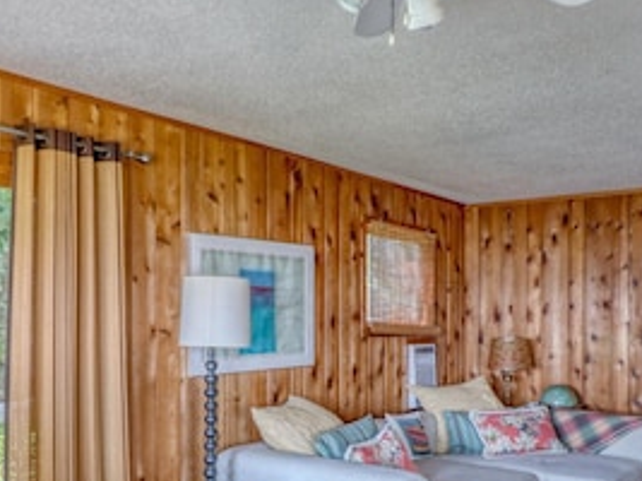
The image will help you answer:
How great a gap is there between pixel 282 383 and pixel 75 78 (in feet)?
7.05

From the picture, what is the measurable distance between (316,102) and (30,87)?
1297 millimetres

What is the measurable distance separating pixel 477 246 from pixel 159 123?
347 centimetres

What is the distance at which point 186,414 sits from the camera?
12.4 feet

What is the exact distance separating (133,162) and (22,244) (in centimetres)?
82

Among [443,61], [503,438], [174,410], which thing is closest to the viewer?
[443,61]

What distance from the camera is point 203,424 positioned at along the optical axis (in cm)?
385

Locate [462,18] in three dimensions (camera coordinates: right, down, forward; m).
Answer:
(0.49, -0.75, 2.57)

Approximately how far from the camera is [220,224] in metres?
4.12

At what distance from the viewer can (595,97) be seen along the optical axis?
3.40 metres

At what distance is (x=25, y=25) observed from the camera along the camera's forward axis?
2.67m

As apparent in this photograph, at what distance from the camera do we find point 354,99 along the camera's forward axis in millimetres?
3492

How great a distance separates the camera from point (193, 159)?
4015 millimetres

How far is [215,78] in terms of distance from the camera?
3.21m

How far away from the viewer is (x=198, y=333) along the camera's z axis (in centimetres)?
341

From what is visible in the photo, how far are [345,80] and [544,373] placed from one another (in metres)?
3.73

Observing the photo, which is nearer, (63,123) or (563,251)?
(63,123)

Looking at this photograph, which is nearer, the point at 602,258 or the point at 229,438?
the point at 229,438

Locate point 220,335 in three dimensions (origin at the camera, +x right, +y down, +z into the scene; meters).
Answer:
(-0.49, 0.47, 3.39)

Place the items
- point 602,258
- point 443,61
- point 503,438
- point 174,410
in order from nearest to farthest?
point 443,61 < point 174,410 < point 503,438 < point 602,258

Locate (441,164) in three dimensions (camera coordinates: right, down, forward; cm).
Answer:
(80, -48, 486)

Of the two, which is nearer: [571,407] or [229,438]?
[229,438]

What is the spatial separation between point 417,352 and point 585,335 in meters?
1.39
